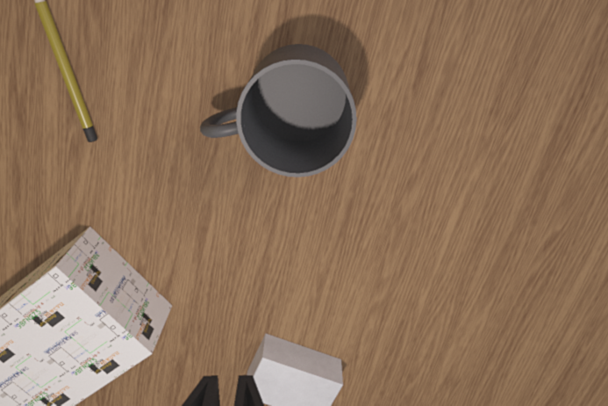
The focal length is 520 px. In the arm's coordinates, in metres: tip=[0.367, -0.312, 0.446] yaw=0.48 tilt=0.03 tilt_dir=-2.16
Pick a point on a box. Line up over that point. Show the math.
Box: pixel (295, 374)
Spot straight below the gripper: (290, 83)
Error right in the picture ≈ 0.005 m
Error up in the picture ≈ -0.291 m
Picture right, in the arm's axes = (cos(yaw), sin(yaw)) = (cos(0.48), sin(0.48)) = (0.887, 0.462)
Picture up, in the arm's axes = (-sin(yaw), cos(yaw)) = (-0.462, 0.887)
Move = error right × picture right + error up × picture up = 0.005 × (0.887, 0.462) + (-0.291) × (-0.462, 0.887) = (0.139, -0.256) m
Goal = tip + move = (0.367, -0.312) + (0.139, -0.256) = (0.506, -0.568) m
Length of the move = √(0.139² + (-0.256)²) = 0.291 m
Lined up to begin with (within 0.02 m)? 0.291 ≥ 0.02, so no
